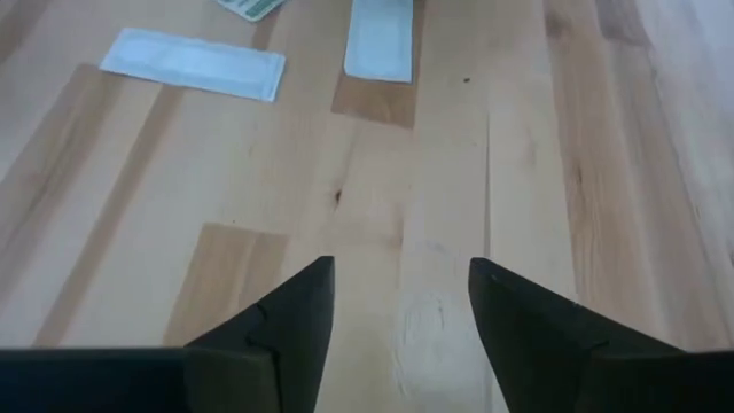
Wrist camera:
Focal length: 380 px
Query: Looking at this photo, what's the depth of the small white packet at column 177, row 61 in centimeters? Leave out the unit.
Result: 20.1
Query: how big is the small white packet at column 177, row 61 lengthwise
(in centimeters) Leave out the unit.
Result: 9.0
